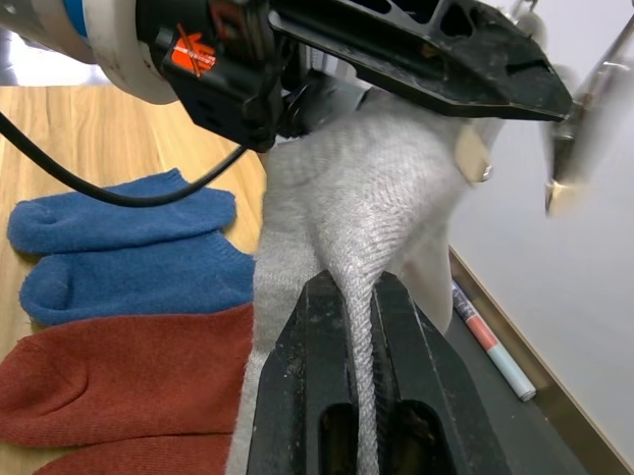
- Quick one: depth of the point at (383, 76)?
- 10.6 cm
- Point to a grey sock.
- (364, 198)
